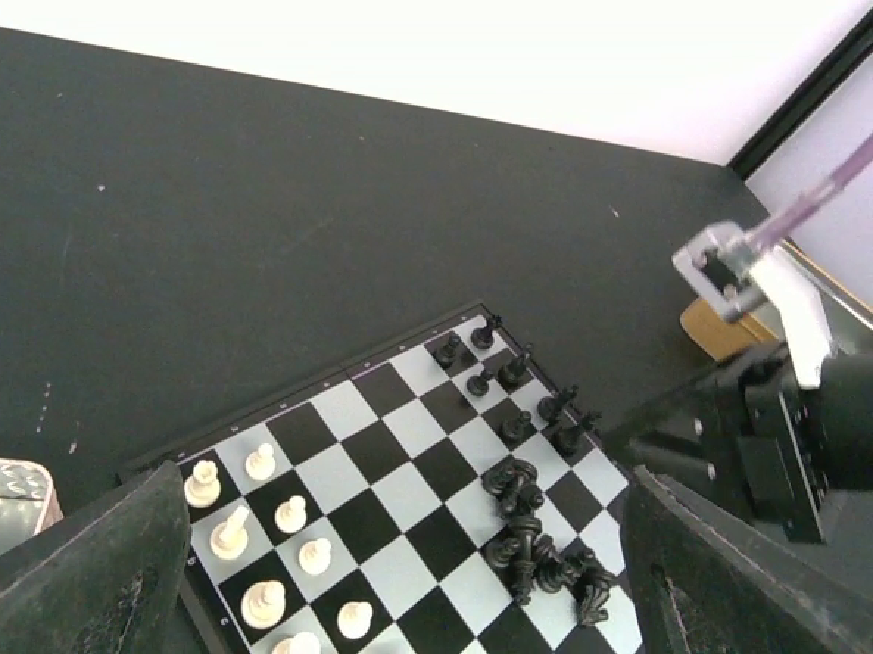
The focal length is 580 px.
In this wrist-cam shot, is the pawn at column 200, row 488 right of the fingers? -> No.
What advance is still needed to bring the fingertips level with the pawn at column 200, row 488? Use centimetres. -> Close to 14.6 cm.
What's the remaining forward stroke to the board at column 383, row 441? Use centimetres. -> Around 20.7 cm to go.
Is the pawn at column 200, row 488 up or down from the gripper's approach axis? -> To aim directly at the pawn at column 200, row 488, the end effector must shift, in its own frame, down.
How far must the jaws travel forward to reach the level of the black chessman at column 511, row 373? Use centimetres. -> 27.9 cm from the fingertips.
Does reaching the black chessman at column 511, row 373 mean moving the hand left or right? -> The black chessman at column 511, row 373? right.
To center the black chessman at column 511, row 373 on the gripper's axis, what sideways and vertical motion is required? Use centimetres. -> Go 7.2 cm to the right and 15.0 cm down.
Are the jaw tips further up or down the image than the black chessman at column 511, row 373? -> The jaw tips are further down in the image.
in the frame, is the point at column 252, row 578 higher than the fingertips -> No.
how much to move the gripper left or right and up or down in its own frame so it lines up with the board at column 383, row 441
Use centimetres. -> In the gripper frame, pointing the fingers straight at the board at column 383, row 441 calls for a shift of 1.6 cm to the left and 15.4 cm down.
